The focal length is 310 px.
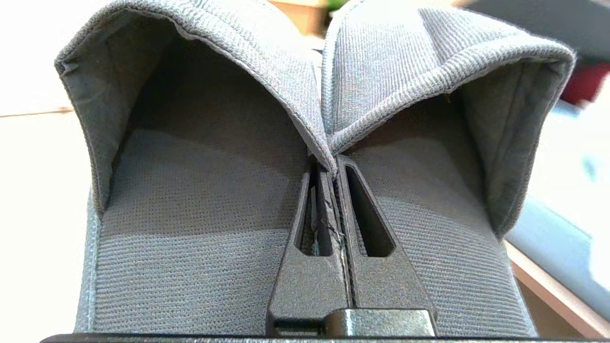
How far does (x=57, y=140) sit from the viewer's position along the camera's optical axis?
1105 mm

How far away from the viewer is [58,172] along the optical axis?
990 millimetres

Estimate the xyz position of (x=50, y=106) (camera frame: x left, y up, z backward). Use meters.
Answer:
(1.036, 0.260, -1.229)

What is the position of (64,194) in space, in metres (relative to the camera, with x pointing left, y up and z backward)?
(0.719, -0.069, -0.902)

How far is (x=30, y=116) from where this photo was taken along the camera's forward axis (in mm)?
1175

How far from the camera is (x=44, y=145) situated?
3.525 feet

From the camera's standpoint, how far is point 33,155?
40.16 inches

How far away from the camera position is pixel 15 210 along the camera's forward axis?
838 mm

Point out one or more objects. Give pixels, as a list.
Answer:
- slippers (305, 143)

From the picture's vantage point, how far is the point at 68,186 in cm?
93.9

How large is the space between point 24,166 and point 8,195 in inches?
5.60

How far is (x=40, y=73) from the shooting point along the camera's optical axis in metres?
1.143
